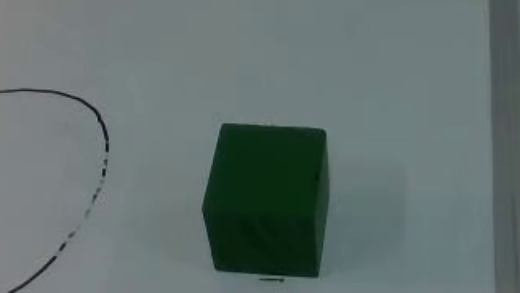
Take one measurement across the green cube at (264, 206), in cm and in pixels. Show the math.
Physical span ≈ 6.6 cm
Edges: (260, 272), (270, 127)
Apparent span = √((270 − 260)² + (272 − 127)²) = 145 px
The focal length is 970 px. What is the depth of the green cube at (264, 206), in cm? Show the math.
Distance from the camera = focal length × physical span ÷ apparent span = 970 × 6.6 ÷ 145 = 44.2 cm
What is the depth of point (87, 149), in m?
0.505
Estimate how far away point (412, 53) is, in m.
0.538
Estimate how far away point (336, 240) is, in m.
0.459
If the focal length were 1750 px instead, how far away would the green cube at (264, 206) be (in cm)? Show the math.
Distance from the camera = focal length × physical span ÷ apparent span = 1750 × 6.6 ÷ 145 = 79.7 cm
